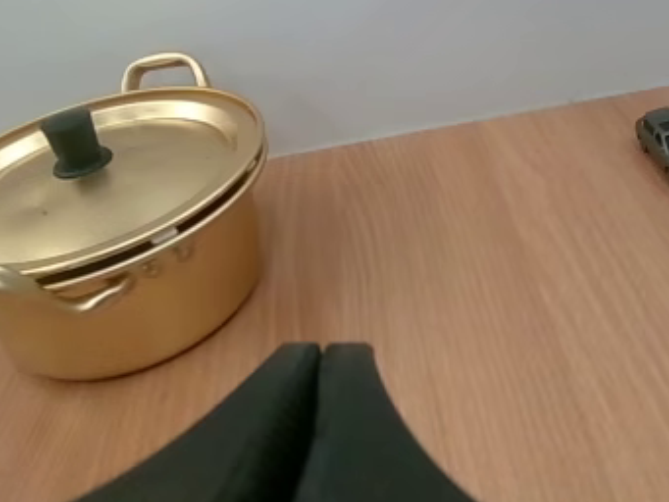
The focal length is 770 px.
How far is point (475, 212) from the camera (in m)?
0.411
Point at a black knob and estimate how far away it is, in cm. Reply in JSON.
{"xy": [69, 130], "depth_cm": 34.2}
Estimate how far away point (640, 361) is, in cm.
30.1
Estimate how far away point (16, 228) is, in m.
0.322
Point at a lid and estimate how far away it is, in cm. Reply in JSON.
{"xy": [87, 183], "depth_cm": 34.3}
